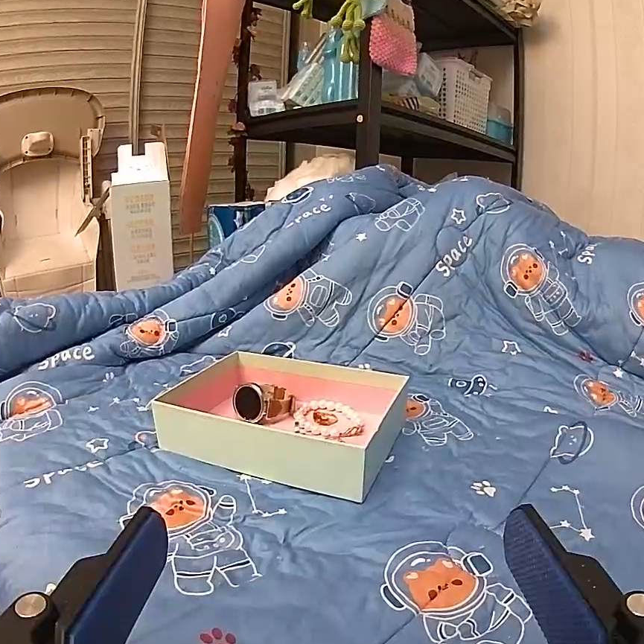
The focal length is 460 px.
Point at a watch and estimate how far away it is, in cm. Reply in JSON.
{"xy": [264, 402], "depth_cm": 43.9}
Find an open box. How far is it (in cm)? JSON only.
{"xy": [260, 456], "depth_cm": 35.6}
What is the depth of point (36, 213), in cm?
123.1
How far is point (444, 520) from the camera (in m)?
0.323
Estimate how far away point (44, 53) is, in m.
1.046
